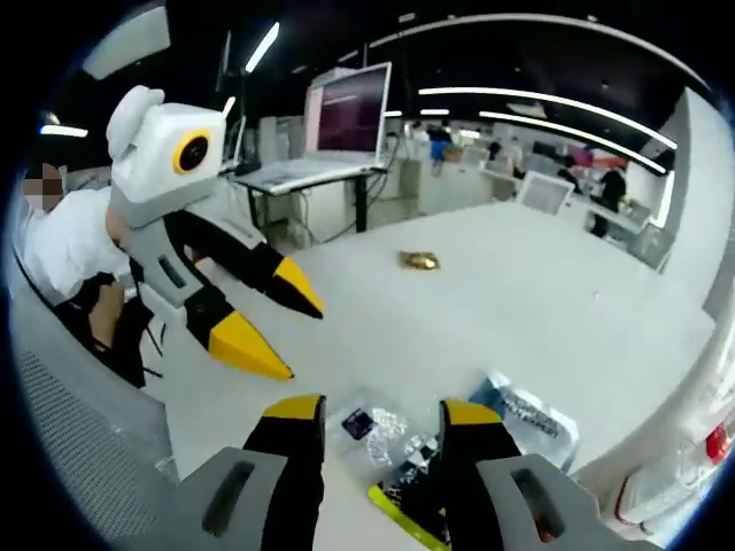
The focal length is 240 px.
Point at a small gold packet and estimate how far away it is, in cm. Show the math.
Location: (419, 261)
Edge pixels: (399, 261), (438, 261)
Span in the image = 438 - 399 = 39 px
Actual span: about 6.3 cm
Distance from the camera = focal length * actual span / span in the image = 240 * 6.3 / 39 = 38.8 cm
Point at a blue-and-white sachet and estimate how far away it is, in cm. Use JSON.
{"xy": [525, 413], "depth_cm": 16.4}
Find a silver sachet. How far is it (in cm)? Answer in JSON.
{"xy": [385, 427], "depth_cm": 16.5}
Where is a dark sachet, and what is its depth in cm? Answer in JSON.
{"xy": [397, 495], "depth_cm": 11.8}
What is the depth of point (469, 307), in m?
0.295
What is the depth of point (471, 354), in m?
0.229
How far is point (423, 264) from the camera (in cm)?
37.6
